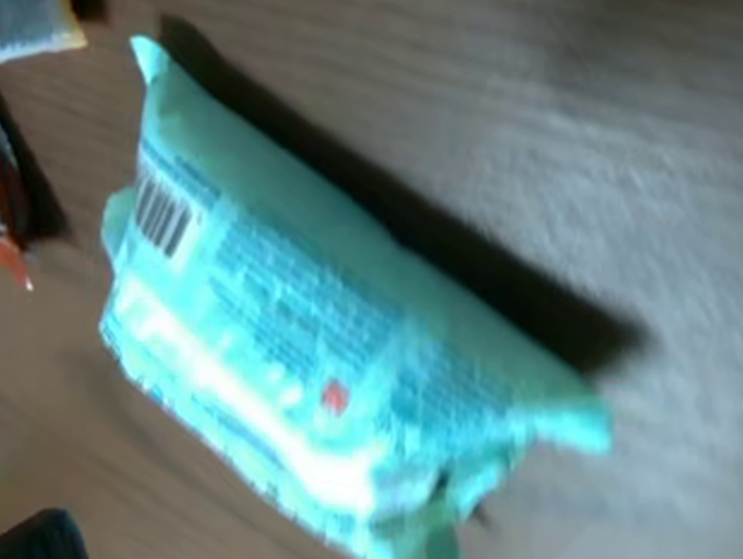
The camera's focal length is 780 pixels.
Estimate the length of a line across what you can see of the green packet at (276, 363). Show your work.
Real size ≈ 6.0 cm
Opposite edges: (212, 446), (382, 229)
Size in pixels = √((382 − 212)² + (446 − 229)²) = 276 px
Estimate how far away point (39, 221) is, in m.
0.22
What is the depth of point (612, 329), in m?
0.16
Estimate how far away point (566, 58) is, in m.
0.14
